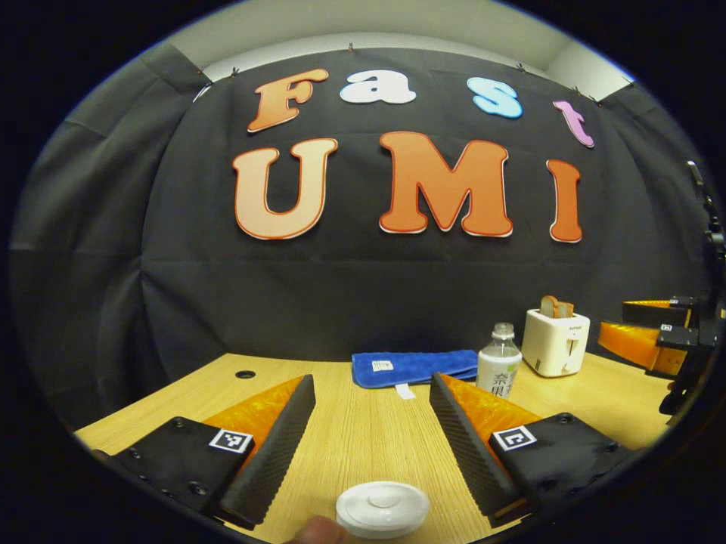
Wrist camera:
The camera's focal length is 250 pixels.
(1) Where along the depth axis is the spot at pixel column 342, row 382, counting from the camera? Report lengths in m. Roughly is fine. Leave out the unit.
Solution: 0.54
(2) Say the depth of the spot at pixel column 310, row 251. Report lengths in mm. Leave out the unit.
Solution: 626
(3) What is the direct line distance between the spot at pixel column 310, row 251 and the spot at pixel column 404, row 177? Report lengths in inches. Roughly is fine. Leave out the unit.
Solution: 13
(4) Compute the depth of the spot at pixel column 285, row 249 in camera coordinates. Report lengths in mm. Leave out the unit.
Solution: 627
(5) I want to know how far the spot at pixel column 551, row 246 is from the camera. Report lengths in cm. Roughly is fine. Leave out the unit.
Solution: 56
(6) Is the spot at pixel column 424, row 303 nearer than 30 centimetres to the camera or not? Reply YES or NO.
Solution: NO
